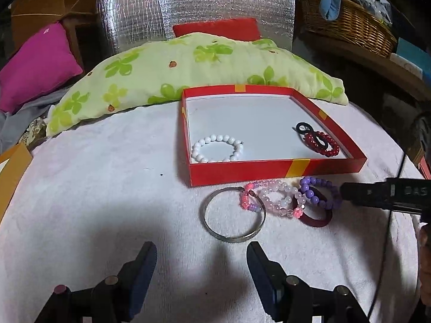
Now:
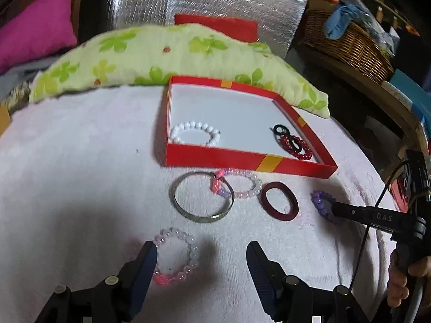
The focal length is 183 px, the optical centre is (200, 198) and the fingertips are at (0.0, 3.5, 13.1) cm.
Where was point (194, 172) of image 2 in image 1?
[222, 189]
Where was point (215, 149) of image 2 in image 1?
[239, 162]
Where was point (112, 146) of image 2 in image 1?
[136, 173]
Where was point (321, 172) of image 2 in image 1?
[351, 166]
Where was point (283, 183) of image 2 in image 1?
[313, 187]
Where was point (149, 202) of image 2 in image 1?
[180, 227]
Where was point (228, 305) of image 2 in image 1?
out of view
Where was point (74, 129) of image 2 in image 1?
[96, 159]
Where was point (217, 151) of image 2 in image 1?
[242, 164]
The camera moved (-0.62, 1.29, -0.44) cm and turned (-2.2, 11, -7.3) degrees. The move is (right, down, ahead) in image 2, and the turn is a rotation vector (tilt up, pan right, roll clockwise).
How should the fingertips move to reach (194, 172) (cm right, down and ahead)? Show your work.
Match in image 1: (222, 189)
Lens distortion: small
Corrected for the turn = (222, 189) rotated by (2.2, -11, 7.3) degrees = (188, 183)
Disparity in y = 183 - 172 = 11 px
Pixels from centre = 183 - 198 = -15 px
Depth = (focal length * move down - pixels from centre * move ahead) / disparity = (183 * 1.29 - (-15) * (-0.44)) / 11 = (236.07 - 6.6) / 11 = 229.47 / 11 = 20.9 cm
Right of the camera = (x - centre x) * depth / focal length = (194 - 200) * 20.9 / 183 = -0.7 cm
Down from the camera = (y - centre y) * depth / focal length = (172 - 198) * 20.9 / 183 = -3.0 cm
From the fingertips = (right, down, depth) - fingertips = (-0.7, -3.0, 20.9) - (0.0, 3.5, 13.1) = (-0.7, -6.5, 7.8) cm
Is that point where the fingertips would close? no
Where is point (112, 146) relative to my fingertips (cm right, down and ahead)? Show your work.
Match in image 1: (136, 173)
Lens distortion: too large to triangulate
Depth: about 21.2 cm
Right of the camera: about -11.4 cm
Down from the camera: about -6.7 cm
From the fingertips = (right, down, depth) - fingertips = (-11.4, -6.7, 21.2) - (0.0, 3.5, 13.1) = (-11.4, -10.2, 8.1) cm
Is that point where the fingertips would close? no
